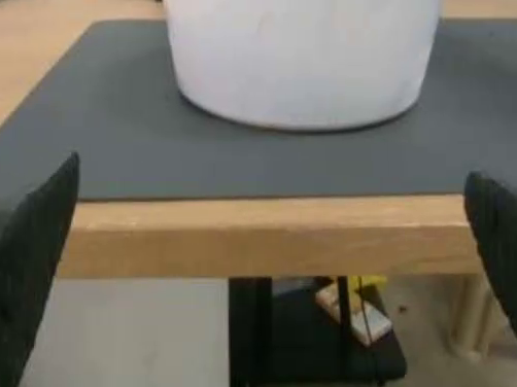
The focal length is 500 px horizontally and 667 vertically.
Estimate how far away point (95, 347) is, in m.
1.114
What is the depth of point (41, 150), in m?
0.332
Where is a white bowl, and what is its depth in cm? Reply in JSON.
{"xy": [302, 19], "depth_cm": 31.0}
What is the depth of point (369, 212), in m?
0.282
